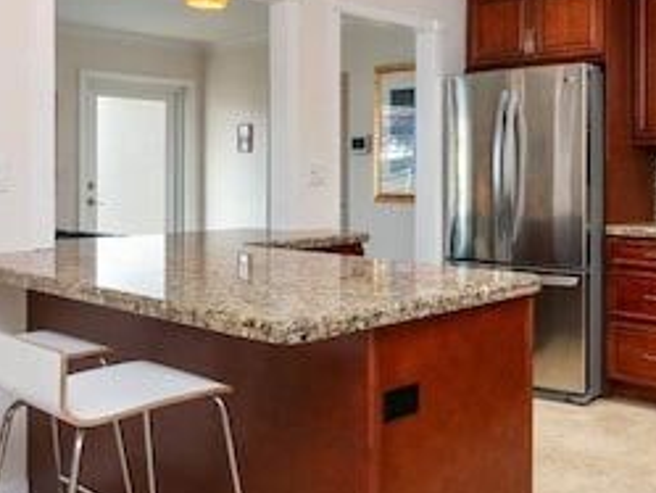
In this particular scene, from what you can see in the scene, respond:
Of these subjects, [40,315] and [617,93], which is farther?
[617,93]

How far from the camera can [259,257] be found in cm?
259

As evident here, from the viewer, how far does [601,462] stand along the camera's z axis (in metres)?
3.25

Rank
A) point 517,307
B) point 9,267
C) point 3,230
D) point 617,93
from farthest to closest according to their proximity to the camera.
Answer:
point 617,93 > point 3,230 > point 9,267 > point 517,307

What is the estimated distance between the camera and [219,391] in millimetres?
1848

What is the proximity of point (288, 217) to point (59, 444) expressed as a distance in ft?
4.51

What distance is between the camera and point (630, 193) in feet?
13.7

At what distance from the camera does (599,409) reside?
13.0 feet

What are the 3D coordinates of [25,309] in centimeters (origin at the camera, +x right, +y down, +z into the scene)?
(-101, 21, 306)

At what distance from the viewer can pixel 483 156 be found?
4314mm

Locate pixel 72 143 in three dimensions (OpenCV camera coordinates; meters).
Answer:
(-1.98, -0.83, 6.94)

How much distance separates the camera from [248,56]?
7182mm

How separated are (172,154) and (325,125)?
4.02m

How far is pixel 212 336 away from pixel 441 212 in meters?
2.57

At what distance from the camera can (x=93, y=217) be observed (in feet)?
24.0

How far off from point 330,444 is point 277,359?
24cm

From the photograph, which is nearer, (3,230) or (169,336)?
(169,336)

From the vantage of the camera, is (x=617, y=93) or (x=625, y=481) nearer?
(x=625, y=481)

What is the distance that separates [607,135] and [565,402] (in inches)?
53.7

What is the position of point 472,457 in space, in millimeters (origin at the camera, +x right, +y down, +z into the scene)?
(355, 504, 2003)

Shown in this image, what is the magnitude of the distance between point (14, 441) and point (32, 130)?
1.07m

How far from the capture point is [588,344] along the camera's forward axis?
403 cm

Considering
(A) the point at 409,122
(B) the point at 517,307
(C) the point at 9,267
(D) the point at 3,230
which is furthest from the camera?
(A) the point at 409,122
